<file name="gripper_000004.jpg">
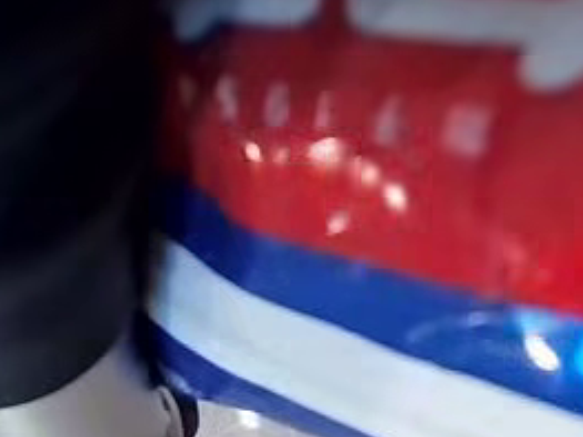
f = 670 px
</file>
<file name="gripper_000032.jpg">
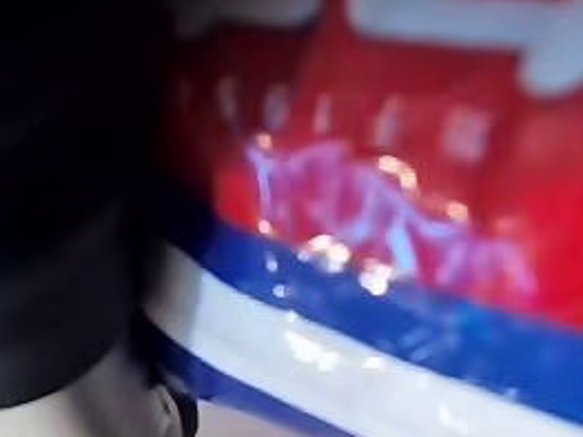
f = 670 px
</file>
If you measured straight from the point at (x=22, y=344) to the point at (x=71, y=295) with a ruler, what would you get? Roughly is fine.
approx 8 mm
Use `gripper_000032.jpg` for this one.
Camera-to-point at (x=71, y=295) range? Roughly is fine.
65 mm or so.
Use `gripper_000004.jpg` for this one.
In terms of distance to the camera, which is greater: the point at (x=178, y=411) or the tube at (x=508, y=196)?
My answer is the point at (x=178, y=411).
